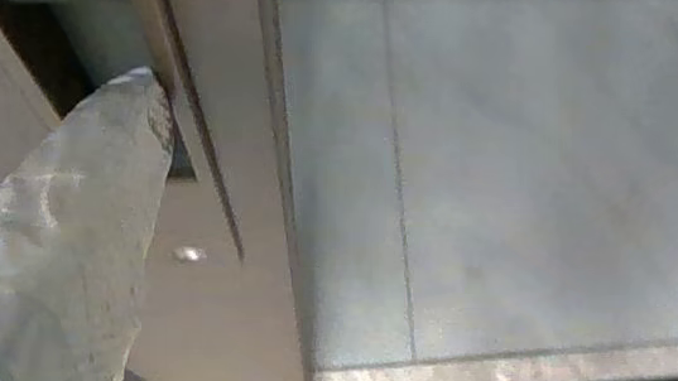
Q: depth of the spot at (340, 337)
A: 1.25 m
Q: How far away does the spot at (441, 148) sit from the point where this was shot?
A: 1.33 m
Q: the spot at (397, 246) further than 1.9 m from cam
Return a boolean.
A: False
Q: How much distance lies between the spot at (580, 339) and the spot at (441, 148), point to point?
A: 0.37 m
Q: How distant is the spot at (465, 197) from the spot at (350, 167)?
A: 0.19 m
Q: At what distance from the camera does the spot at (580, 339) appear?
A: 1.24 m
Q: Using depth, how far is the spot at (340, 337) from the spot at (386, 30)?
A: 0.52 m
